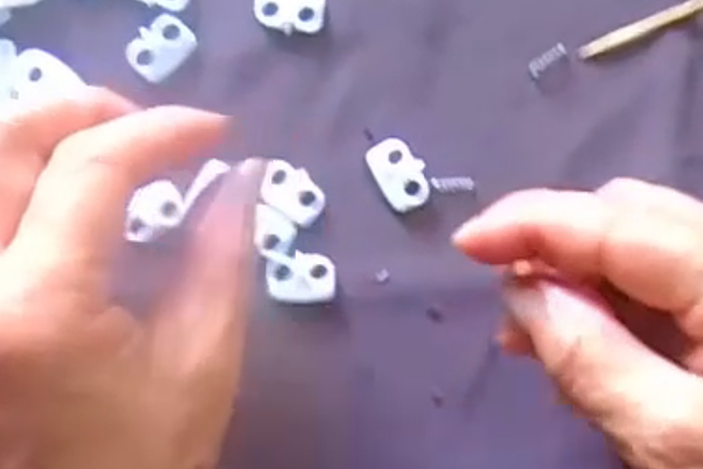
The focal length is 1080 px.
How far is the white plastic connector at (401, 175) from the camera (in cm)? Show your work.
Edges: (381, 140), (419, 207)
True size ≈ 2.2 cm
Size in pixels = √((419 - 381)² + (207 - 140)²) = 77 px
Distance from the camera = focal length · true size / size in pixels = 1080 · 2.2 / 77 = 30.9 cm
